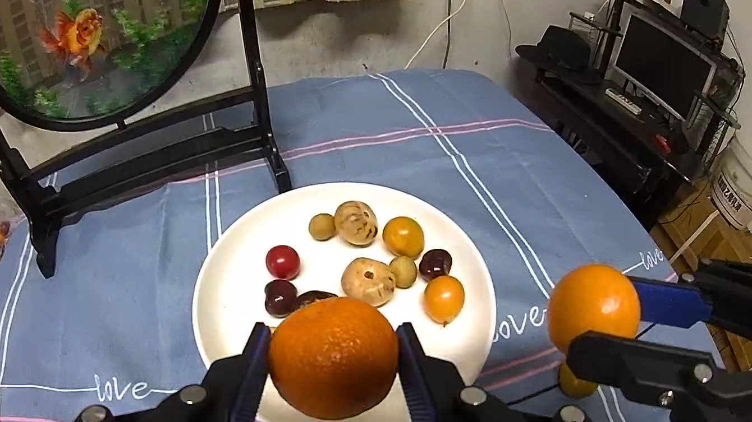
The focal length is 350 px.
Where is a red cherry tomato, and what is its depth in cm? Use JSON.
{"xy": [283, 261], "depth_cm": 30.3}
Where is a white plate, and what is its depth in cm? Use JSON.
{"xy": [227, 307], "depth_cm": 28.9}
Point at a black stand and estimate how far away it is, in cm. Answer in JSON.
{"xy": [49, 208], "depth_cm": 35.5}
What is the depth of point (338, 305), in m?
0.112
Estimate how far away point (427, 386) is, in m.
0.083
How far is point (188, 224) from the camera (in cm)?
37.6
